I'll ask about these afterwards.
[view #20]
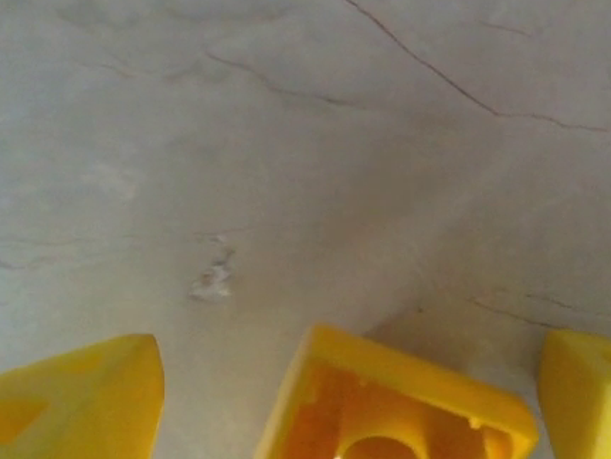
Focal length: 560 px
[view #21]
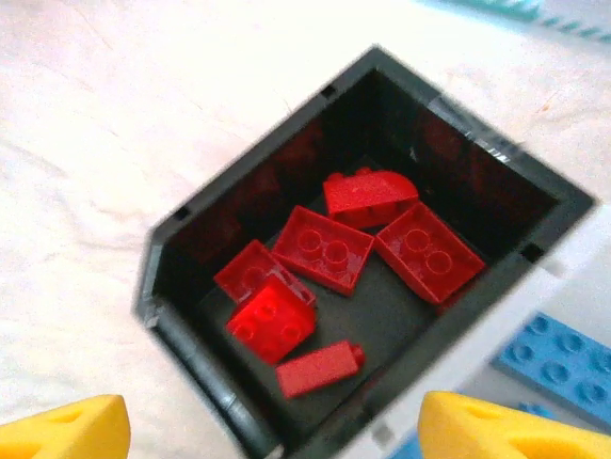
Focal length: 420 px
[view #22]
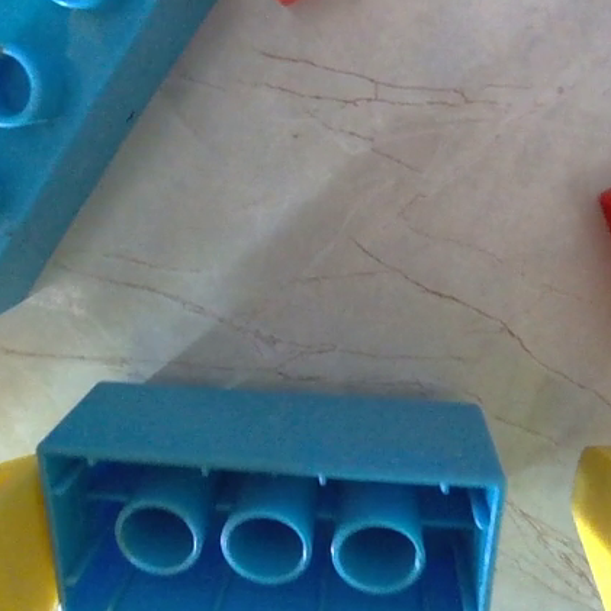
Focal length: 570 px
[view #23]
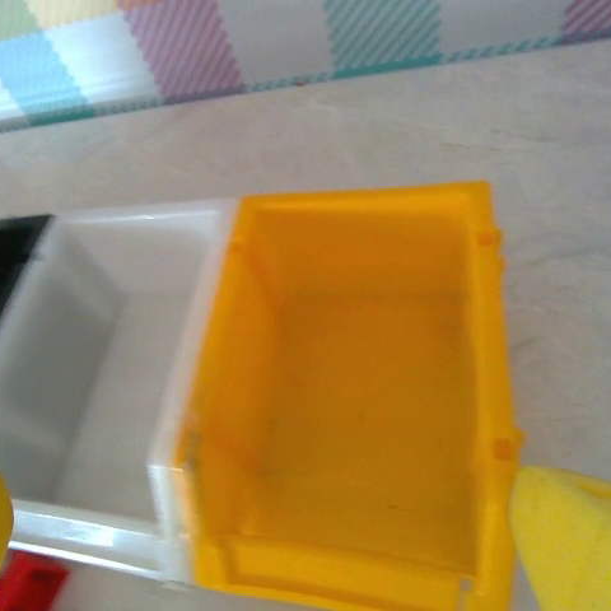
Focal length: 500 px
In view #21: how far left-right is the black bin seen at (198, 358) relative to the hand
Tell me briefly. Estimate: 1.4 in to the left.
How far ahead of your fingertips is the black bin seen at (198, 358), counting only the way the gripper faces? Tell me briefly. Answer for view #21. About 3.7 in, forward only.
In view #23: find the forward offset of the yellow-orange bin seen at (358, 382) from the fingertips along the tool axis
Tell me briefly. Roughly 6.2 in ahead of the tips.
